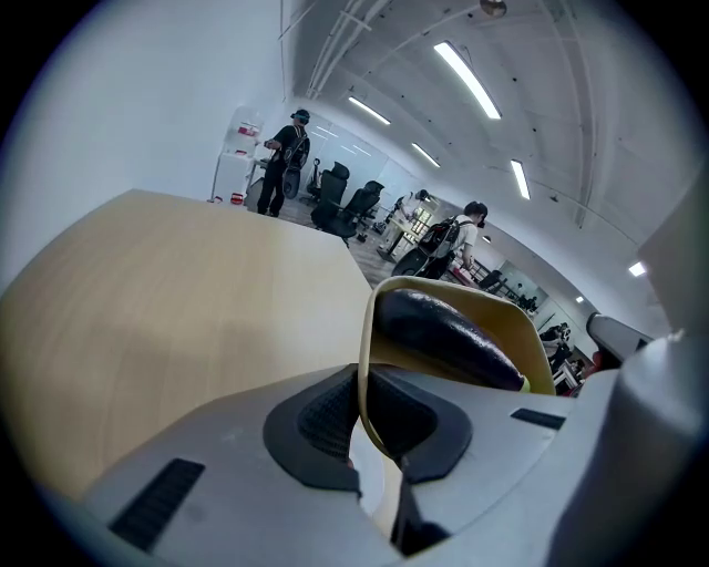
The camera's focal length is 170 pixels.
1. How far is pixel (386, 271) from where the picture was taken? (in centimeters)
280.0 centimeters
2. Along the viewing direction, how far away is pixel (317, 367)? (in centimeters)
25.4 centimeters
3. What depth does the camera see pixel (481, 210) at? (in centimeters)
136.0 centimeters
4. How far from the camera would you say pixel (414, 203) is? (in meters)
3.257 meters
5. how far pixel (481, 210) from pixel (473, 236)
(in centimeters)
32.4 centimeters
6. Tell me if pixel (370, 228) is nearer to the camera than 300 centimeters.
No
